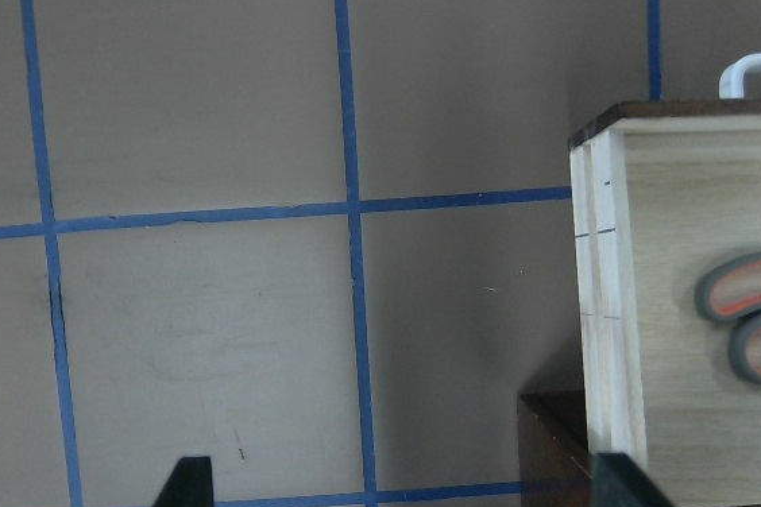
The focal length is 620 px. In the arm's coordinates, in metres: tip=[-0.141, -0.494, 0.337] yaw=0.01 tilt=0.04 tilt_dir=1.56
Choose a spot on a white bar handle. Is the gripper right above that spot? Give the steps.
White bar handle: pixel (731, 88)
Where the gripper would land: (366, 288)
Error right in the image ≈ 0.209 m
Error up in the image ≈ 0.133 m
Image right, in the arm's axes = (cos(yaw), sin(yaw)) = (cos(0.01), sin(0.01)) = (1.000, 0.010)
Image up, in the arm's axes = (-sin(yaw), cos(yaw)) = (-0.010, 1.000)
Move = error right × image right + error up × image up = 0.209 × (1.000, 0.010) + 0.133 × (-0.010, 1.000) = (0.208, 0.135) m
New position = tip + move = (-0.141, -0.494) + (0.208, 0.135) = (0.067, -0.359) m
Distance to move = √(0.208² + 0.135²) = 0.248 m
Lined up (within 0.02 m)? 0.248 ≥ 0.02, so no
